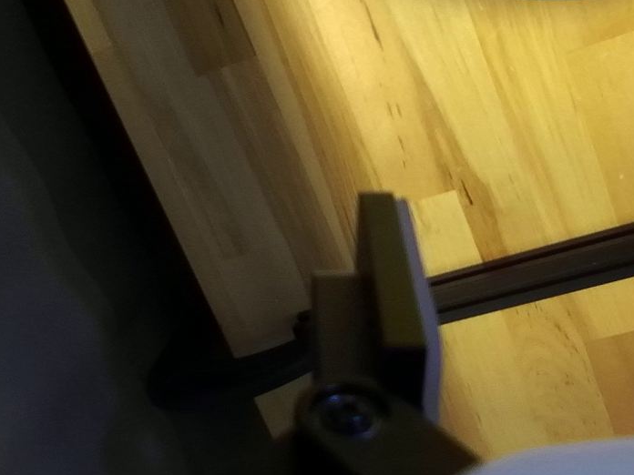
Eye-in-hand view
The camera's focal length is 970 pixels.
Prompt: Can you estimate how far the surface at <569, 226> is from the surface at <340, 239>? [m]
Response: about 0.12 m

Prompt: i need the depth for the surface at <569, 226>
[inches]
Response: about 19 in

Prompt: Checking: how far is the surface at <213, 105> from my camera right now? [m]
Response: about 0.50 m

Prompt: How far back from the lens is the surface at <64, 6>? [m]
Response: about 0.50 m

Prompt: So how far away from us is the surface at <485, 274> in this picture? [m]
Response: about 0.50 m

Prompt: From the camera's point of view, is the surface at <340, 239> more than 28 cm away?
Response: yes

